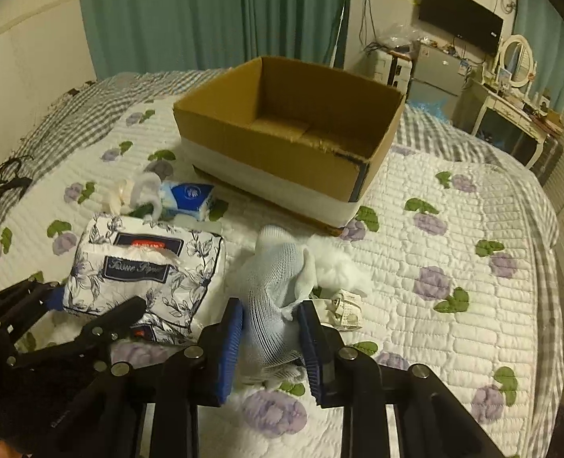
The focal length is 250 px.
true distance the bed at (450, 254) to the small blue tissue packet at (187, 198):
30.8 centimetres
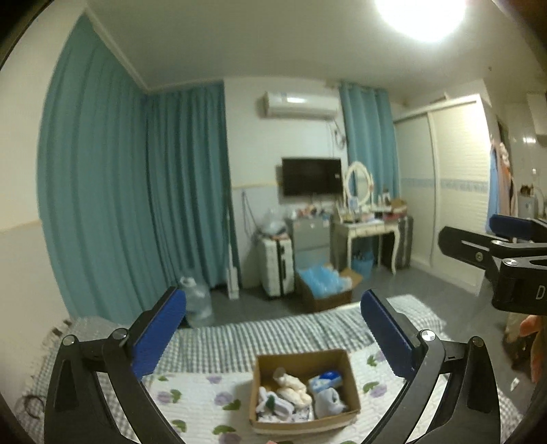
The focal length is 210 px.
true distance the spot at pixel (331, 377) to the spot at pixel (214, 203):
209.1 centimetres
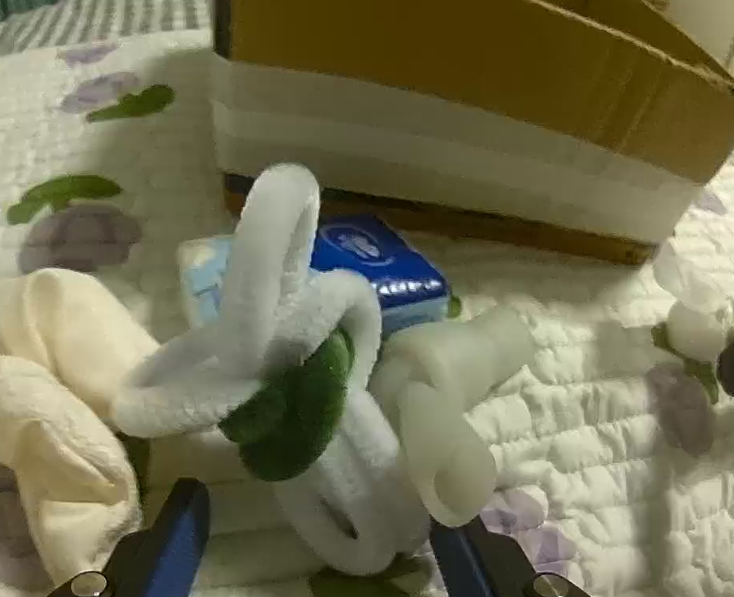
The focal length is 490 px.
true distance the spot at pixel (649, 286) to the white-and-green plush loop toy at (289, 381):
19.5 centimetres
